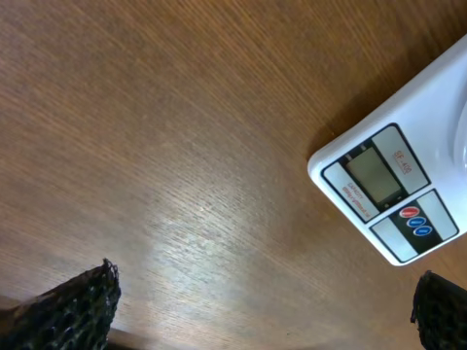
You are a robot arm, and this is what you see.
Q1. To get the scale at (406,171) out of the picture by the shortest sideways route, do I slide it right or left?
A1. Right

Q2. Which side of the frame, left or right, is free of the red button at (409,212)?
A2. Left

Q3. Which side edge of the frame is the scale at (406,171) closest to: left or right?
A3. Right

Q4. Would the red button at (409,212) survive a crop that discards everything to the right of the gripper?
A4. No

